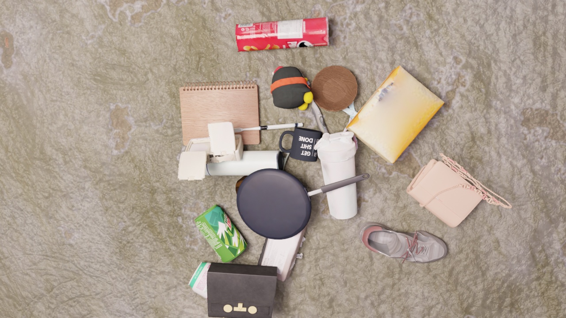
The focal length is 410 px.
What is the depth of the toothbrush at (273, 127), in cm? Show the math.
Opposite edges: (234, 130), (303, 124)
Actual span across the view ≈ 18.3 cm
Span in pixels = √((303 - 234)² + (130 - 124)²) = 69 px
Distance from the camera = focal length × actual span / span in pixels = 410 × 18.3 / 69 = 108.7 cm
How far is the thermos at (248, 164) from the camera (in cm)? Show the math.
Opposite edges: (206, 164), (282, 163)
Actual span across the view ≈ 20.1 cm
Span in pixels = √((282 - 206)² + (164 - 163)²) = 76 px
Distance from the camera = focal length × actual span / span in pixels = 410 × 20.1 / 76 = 108.4 cm
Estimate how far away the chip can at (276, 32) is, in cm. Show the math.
Opposite edges: (235, 37), (328, 30)
Actual span across the view ≈ 23.3 cm
Span in pixels = √((328 - 235)² + (37 - 30)²) = 93 px
Distance from the camera = focal length × actual span / span in pixels = 410 × 23.3 / 93 = 102.7 cm
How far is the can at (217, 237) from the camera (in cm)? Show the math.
Opposite edges: (205, 211), (238, 256)
Actual span across the view ≈ 15.2 cm
Span in pixels = √((238 - 205)² + (256 - 211)²) = 56 px
Distance from the camera = focal length × actual span / span in pixels = 410 × 15.2 / 56 = 111.3 cm
